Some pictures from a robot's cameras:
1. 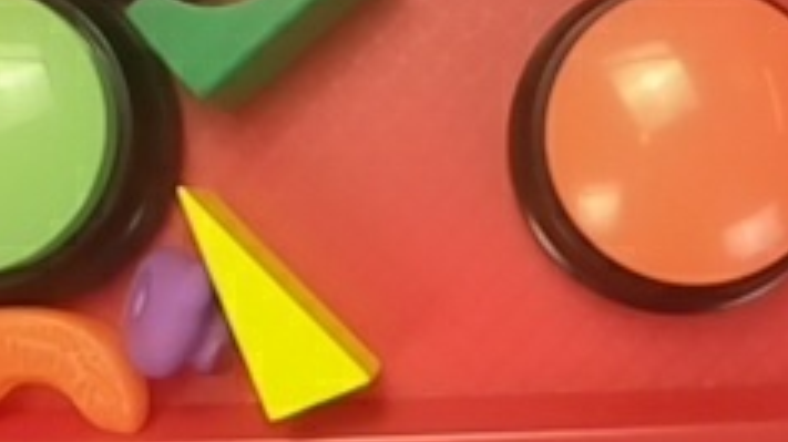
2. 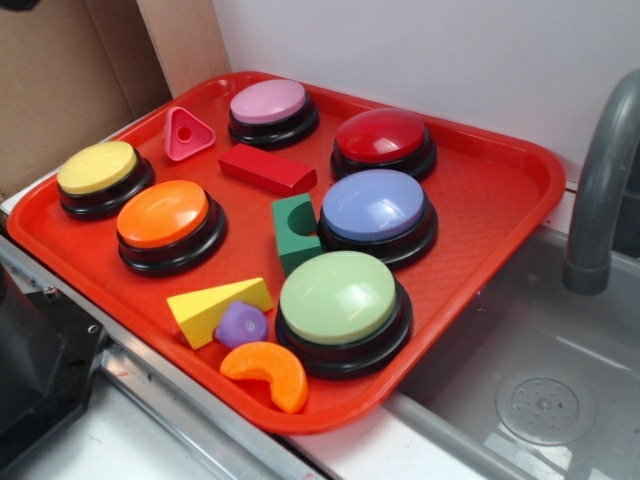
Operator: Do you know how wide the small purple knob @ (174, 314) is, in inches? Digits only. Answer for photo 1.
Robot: 0.9
